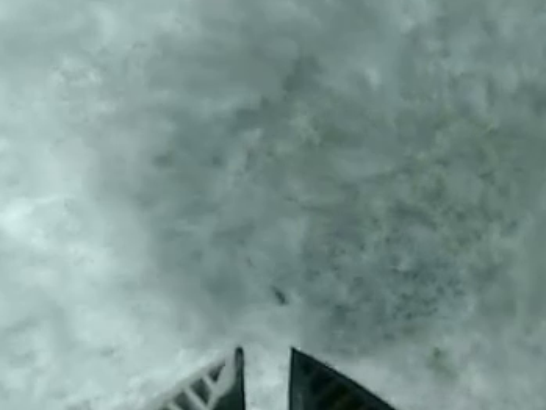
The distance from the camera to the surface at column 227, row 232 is 0.110 m.
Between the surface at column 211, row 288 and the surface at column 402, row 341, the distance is 0.032 m.
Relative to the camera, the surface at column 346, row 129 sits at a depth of 0.105 m.
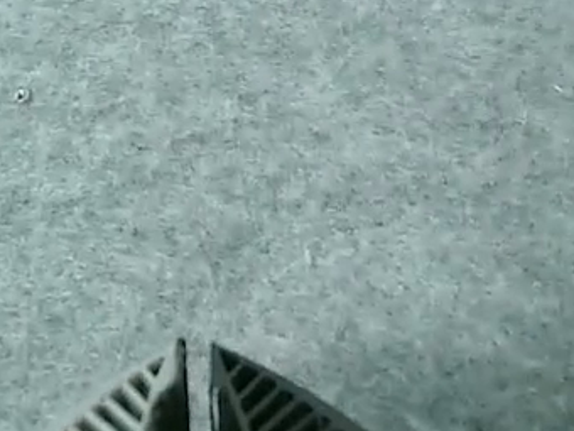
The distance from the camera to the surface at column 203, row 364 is 0.183 m.
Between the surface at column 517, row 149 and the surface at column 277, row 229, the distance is 0.068 m.
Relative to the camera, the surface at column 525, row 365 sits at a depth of 0.185 m.
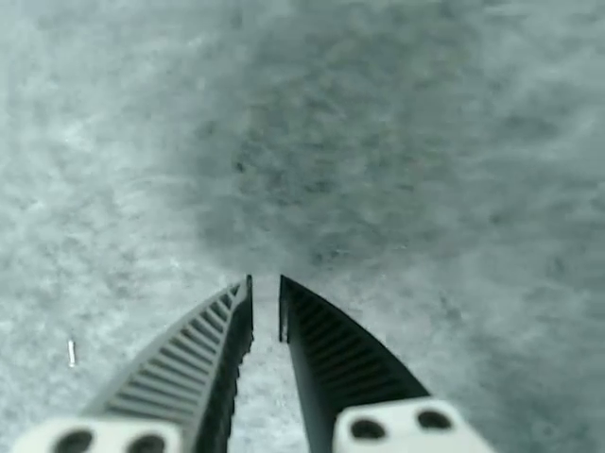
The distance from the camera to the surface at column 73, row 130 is 0.105 m.
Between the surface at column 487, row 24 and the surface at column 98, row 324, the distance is 0.124 m.
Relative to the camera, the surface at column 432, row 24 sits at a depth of 0.094 m.
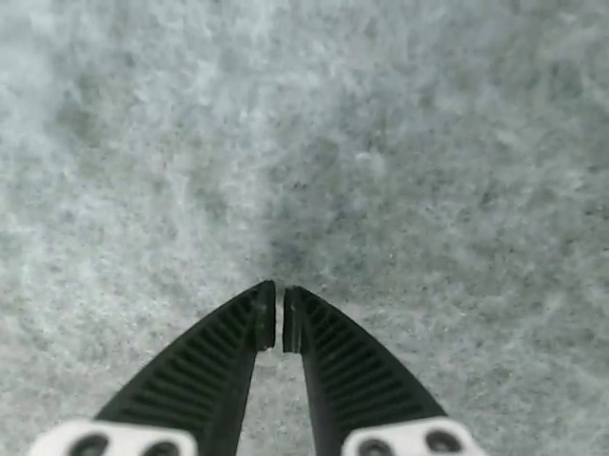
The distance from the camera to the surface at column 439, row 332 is 0.130 m.
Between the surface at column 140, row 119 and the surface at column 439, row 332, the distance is 0.104 m.
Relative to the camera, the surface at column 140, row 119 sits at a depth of 0.110 m.
